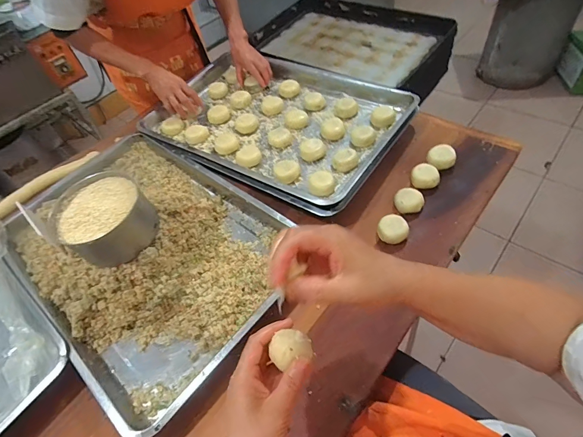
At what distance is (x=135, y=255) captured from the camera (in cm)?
54.0

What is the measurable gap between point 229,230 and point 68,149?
2.07 meters

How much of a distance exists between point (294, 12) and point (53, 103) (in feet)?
3.79

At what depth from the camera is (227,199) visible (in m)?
0.71

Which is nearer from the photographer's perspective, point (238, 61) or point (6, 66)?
point (238, 61)

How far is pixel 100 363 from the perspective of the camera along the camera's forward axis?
51.4cm

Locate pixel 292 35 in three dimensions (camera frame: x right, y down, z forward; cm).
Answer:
(0.5, -67.2, 122.1)

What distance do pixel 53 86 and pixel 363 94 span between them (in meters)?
1.47

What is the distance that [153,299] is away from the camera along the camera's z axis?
0.54 m

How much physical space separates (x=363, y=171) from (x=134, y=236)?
414 millimetres

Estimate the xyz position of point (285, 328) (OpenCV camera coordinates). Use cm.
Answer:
(-0.6, 12.0, 36.5)

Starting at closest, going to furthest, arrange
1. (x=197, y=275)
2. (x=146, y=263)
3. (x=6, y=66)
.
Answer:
1. (x=146, y=263)
2. (x=197, y=275)
3. (x=6, y=66)

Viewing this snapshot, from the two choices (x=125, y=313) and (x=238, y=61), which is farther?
(x=238, y=61)

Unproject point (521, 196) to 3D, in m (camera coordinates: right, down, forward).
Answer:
(0.911, -0.086, 1.322)

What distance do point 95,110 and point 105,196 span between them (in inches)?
75.75

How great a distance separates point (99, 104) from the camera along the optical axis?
2131 mm

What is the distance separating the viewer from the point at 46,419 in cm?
51.8

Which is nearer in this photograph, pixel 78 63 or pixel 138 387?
pixel 138 387

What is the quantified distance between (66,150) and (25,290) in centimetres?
191.4

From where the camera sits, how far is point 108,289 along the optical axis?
0.53 m

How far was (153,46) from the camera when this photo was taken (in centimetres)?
94.4

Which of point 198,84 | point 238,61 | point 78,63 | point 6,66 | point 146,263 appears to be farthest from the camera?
point 78,63

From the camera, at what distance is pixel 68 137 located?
219.1cm
